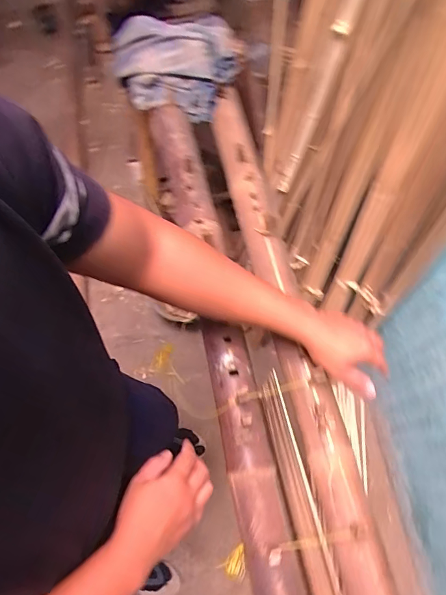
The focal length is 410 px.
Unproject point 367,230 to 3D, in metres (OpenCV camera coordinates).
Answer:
(0.350, -0.163, 0.981)

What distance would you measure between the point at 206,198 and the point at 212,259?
1.037ft

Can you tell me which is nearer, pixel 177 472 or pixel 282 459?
pixel 177 472

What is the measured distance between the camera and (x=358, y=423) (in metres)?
1.467

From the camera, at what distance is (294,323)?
53.9 centimetres

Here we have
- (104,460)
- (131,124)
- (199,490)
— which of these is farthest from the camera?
(131,124)

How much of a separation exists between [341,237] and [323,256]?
0.292 ft

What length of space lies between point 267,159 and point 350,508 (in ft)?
2.850

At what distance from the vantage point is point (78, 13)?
72.36 inches

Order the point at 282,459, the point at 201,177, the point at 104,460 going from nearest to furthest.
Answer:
the point at 104,460, the point at 282,459, the point at 201,177

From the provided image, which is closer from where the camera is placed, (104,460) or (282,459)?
(104,460)

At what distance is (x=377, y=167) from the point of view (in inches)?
33.68

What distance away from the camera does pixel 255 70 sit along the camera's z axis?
5.094 feet

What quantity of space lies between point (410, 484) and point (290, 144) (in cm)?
105.6

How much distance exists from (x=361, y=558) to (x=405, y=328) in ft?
2.195

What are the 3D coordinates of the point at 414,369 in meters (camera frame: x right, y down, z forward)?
(0.510, 0.191, 1.081)

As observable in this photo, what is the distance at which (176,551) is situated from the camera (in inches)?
51.38

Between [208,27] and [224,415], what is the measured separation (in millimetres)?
741

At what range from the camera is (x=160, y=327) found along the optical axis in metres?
1.566

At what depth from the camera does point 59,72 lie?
1869 mm

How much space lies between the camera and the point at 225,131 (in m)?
0.807

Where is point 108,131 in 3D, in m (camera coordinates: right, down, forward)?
(-0.516, -0.748, 1.836)

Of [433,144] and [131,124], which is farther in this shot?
[131,124]
